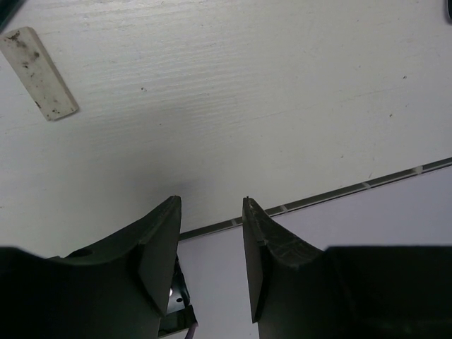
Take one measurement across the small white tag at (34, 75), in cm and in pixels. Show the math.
True size ≈ 2.2 cm
Edge pixels: (22, 83), (53, 64)
Size in the image = √((53 - 22)² + (83 - 64)²) = 36 px
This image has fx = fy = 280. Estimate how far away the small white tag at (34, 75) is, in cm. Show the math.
Distance from the camera = focal length × true size / size in the image = 280 × 2.2 / 36 = 17.1 cm
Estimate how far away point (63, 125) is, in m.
0.20
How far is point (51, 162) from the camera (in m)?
0.21
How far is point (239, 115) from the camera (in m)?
0.23
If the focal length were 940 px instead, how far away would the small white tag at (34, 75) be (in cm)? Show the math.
Distance from the camera = focal length × true size / size in the image = 940 × 2.2 / 36 = 57.4 cm
